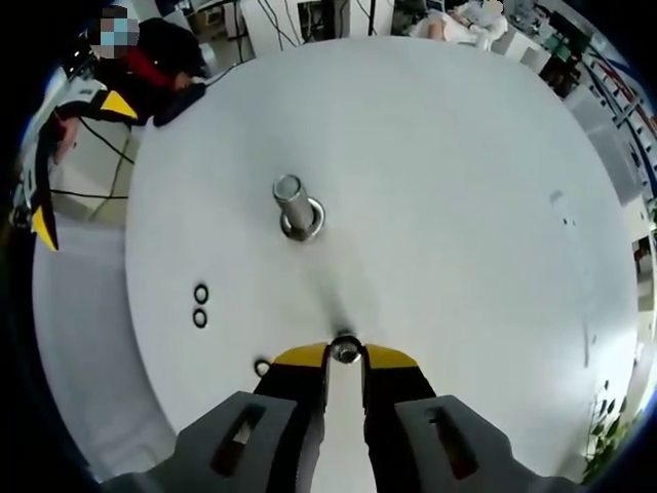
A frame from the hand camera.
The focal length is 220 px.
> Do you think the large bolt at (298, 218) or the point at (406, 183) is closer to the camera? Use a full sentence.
Of the large bolt at (298, 218) and the point at (406, 183), the lower depth value goes to the large bolt at (298, 218).
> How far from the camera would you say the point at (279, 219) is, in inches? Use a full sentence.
From the viewpoint of this photo, the point at (279, 219) is 7.4 in away.
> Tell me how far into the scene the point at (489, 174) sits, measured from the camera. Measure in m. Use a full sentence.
The point at (489, 174) appears at a camera distance of 0.196 m.
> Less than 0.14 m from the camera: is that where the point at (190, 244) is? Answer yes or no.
No
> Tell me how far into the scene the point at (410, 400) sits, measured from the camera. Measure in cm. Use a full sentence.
The distance from the camera to the point at (410, 400) is 6.1 cm.
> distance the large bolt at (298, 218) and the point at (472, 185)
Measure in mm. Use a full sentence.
The straight-line distance between the large bolt at (298, 218) and the point at (472, 185) is 184 mm.
